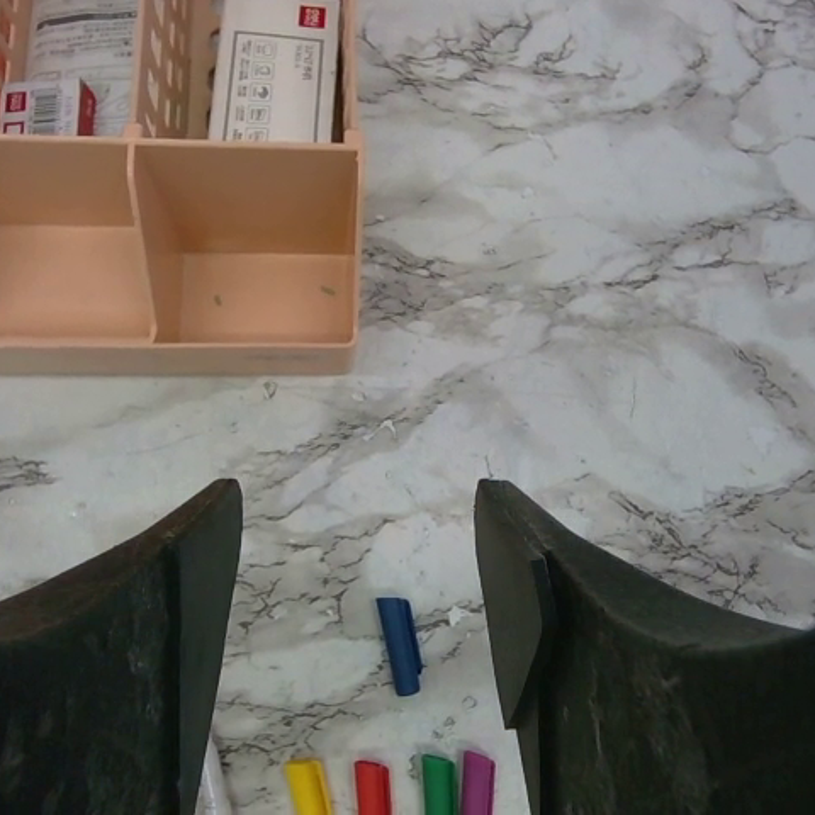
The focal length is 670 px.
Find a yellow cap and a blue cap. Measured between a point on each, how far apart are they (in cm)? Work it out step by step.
Yellow cap: at (308, 781), depth ≈ 27.1 cm
Blue cap: at (398, 627), depth ≈ 28.5 cm
Gap in the image plane ≈ 7.0 cm
Depth gap = 28.5 − 27.1 = 1.4 cm
Distance = √(gap in the image plane² + depth gap²) = √(7.0² + 1.4²) = 7.1 cm
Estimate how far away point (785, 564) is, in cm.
31.9
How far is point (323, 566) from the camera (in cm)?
29.7
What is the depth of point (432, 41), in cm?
36.5
